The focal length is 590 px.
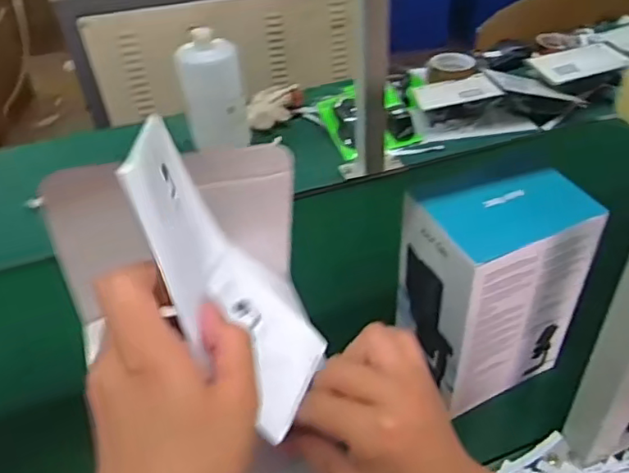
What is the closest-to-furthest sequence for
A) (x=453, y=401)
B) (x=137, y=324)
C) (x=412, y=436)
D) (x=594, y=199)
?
(x=137, y=324), (x=412, y=436), (x=594, y=199), (x=453, y=401)

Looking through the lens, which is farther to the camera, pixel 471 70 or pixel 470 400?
pixel 471 70

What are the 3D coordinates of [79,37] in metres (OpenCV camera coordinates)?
(-0.712, -0.609, 1.915)

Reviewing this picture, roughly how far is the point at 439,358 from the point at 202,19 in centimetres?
170.6

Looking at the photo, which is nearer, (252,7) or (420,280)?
(420,280)

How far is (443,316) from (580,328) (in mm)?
179

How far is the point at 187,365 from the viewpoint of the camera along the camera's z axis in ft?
0.921

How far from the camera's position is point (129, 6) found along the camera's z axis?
6.328 feet

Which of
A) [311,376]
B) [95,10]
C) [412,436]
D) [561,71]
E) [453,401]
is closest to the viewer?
[412,436]

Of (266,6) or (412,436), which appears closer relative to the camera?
(412,436)

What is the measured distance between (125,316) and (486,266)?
0.302 metres

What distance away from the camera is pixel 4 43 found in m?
2.333

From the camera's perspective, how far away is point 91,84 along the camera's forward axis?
6.636 feet

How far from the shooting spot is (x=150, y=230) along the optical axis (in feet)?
0.897

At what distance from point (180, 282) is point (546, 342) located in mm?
456

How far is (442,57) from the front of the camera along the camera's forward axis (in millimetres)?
1182

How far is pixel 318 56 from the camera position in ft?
6.493

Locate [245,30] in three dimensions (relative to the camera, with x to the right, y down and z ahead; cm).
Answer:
(-22.5, -68.5, 202.7)

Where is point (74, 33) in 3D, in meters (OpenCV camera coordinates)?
(-0.725, -0.617, 1.903)

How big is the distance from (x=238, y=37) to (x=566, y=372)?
5.583ft

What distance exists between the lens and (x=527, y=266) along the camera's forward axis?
502 mm

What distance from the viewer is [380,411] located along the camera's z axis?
1.086 feet

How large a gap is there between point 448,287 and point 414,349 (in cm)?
15.4
